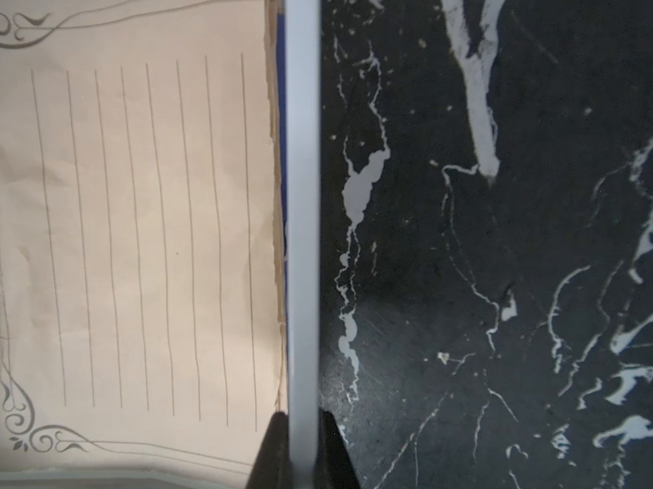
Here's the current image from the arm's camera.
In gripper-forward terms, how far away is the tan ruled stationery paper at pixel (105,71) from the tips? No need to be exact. Approximately 7 centimetres
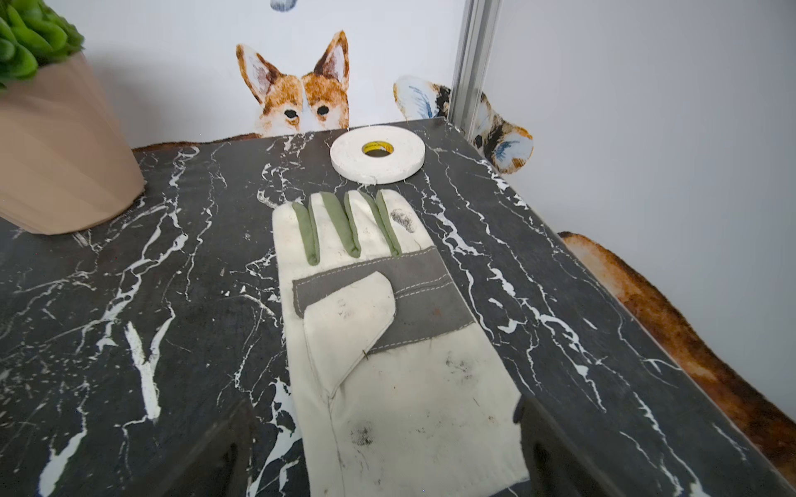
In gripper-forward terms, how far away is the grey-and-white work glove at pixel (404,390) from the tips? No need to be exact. Approximately 6 centimetres
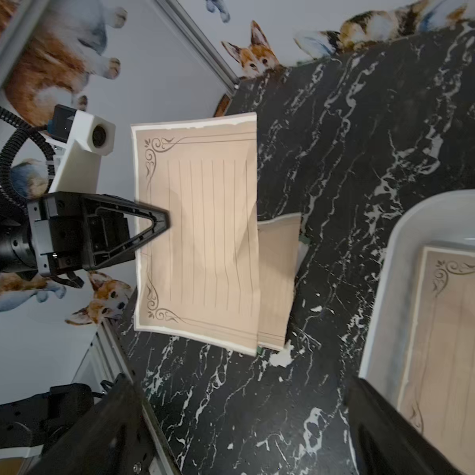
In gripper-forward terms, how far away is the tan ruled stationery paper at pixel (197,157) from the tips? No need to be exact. Approximately 17 centimetres
